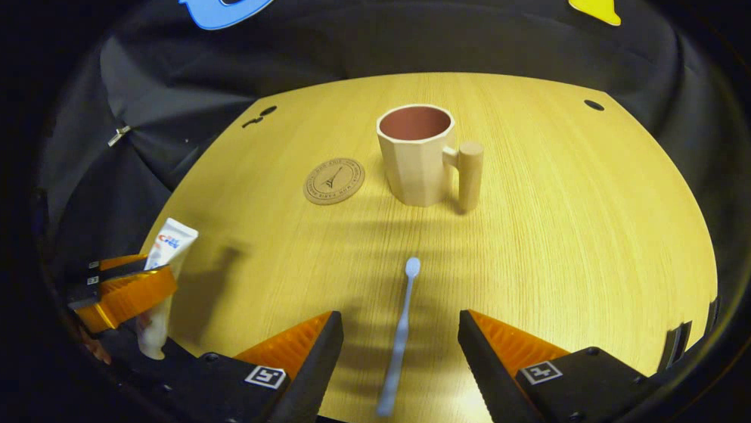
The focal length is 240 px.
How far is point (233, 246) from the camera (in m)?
0.289
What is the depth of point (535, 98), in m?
0.392
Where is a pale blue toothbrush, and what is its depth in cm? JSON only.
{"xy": [399, 333], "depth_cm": 19.6}
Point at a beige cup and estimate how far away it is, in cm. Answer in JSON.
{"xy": [418, 155], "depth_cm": 21.5}
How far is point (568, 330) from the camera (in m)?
0.161
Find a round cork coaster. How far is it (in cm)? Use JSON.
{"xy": [333, 180], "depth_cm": 32.9}
